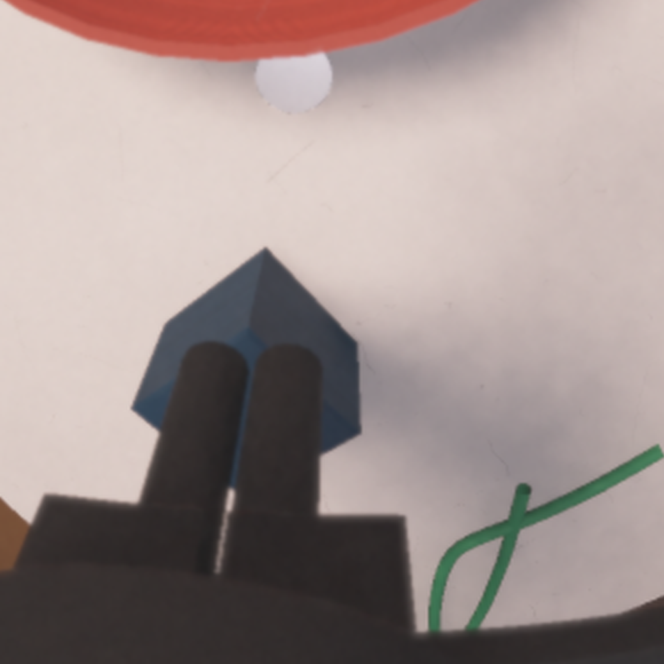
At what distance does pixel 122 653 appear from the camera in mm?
39

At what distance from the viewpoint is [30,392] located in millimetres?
205

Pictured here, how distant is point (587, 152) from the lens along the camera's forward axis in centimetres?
15.4

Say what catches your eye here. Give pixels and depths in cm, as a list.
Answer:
- block (253, 323): 14.1 cm
- coin (294, 81): 14.4 cm

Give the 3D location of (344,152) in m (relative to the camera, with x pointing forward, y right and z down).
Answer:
(0.156, 0.003, -0.046)

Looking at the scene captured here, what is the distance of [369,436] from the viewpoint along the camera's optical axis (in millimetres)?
212

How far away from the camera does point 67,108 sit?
149 mm

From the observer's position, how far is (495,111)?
0.149 meters

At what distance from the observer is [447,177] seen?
0.160 meters

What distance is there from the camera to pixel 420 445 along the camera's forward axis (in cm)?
21.5
